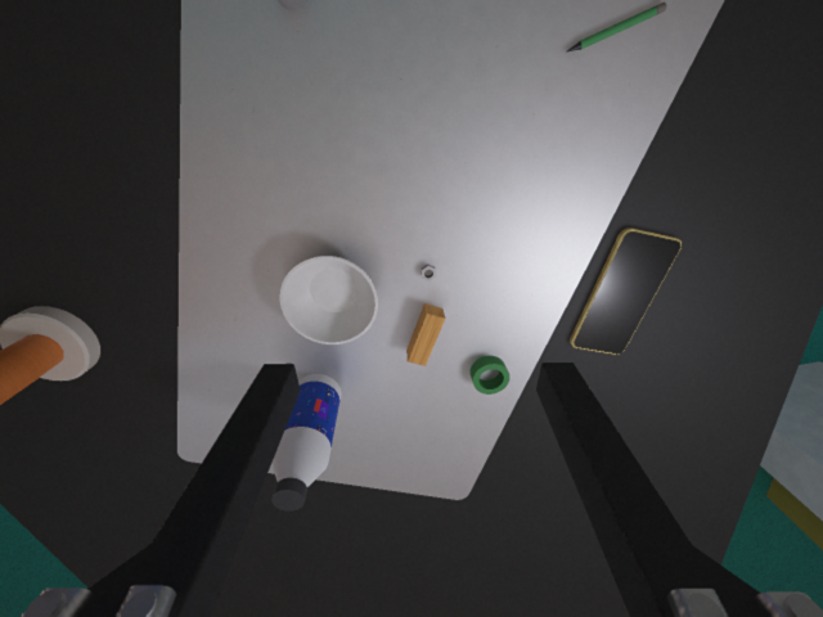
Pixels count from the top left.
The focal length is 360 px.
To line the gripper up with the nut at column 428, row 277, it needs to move 15 mm right.
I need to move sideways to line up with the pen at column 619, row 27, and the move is 175 mm right.
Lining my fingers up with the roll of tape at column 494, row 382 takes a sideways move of 105 mm right.
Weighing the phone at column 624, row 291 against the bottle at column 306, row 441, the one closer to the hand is the bottle.
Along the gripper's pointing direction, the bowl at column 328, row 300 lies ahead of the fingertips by 271 mm.
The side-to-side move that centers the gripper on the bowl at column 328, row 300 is 100 mm left.
